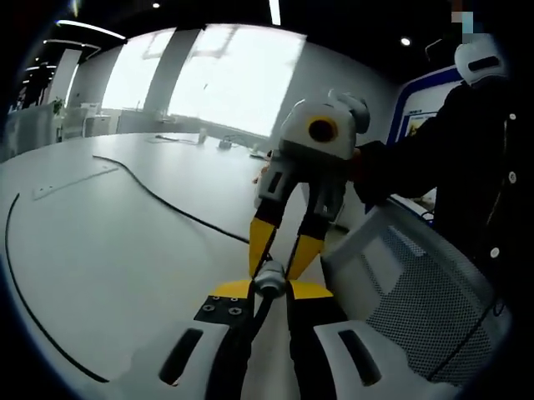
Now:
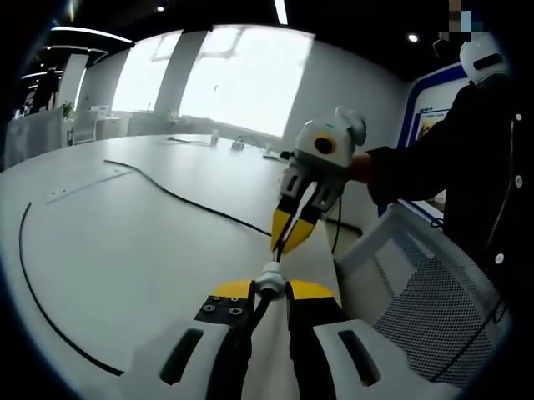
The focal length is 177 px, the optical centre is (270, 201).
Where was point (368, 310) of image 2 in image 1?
[355, 309]
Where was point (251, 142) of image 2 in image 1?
[239, 141]
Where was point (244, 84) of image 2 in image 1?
[233, 84]
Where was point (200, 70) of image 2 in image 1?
[191, 68]
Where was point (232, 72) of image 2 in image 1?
[222, 71]
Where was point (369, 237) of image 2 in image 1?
[355, 233]
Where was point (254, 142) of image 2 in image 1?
[241, 142]
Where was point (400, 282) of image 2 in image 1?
[389, 280]
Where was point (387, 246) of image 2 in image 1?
[375, 243]
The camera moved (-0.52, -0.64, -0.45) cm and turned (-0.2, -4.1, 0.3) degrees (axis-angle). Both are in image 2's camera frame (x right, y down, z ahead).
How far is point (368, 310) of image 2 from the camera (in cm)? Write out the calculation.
In image 1: (355, 309)
Lens distortion: too large to triangulate
Depth by eye ≈ 18.9 cm
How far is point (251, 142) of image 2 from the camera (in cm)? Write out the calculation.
In image 1: (239, 141)
Lens distortion: small
With the camera's turn undone = (239, 141) rotated by (0.2, 4.1, -0.3) degrees = (252, 141)
Disparity in x = 252 - 251 = 1 px, too small to triangulate
Depth by eye ≈ 226.6 cm
